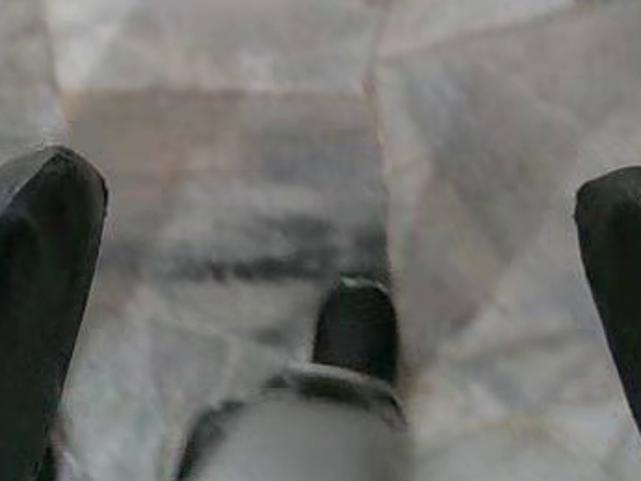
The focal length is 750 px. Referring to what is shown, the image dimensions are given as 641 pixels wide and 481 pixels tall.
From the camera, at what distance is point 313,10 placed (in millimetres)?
647

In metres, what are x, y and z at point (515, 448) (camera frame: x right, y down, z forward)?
(0.160, 0.170, 0.649)

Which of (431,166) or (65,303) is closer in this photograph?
(65,303)

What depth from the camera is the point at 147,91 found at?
0.65 m

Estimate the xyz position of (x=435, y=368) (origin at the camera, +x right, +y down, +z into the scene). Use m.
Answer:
(0.095, 0.106, 0.648)

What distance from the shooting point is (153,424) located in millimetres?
649

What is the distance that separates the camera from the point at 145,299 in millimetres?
651

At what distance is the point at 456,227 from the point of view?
64.7 centimetres

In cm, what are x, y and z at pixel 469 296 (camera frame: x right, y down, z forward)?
(12.4, 4.6, 64.7)

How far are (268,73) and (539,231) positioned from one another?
0.877 feet

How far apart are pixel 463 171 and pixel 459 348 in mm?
148

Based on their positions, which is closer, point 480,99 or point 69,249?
point 69,249

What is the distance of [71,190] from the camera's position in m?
0.09

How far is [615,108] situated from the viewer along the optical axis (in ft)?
2.11

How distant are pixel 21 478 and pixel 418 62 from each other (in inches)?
23.90

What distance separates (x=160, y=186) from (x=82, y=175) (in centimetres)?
56.8

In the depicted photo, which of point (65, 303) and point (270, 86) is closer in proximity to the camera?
point (65, 303)

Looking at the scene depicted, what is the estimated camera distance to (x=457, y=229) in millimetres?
647

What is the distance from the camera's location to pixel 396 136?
64.7 centimetres

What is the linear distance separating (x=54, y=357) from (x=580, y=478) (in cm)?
64.1

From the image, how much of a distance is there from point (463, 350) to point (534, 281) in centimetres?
8.3
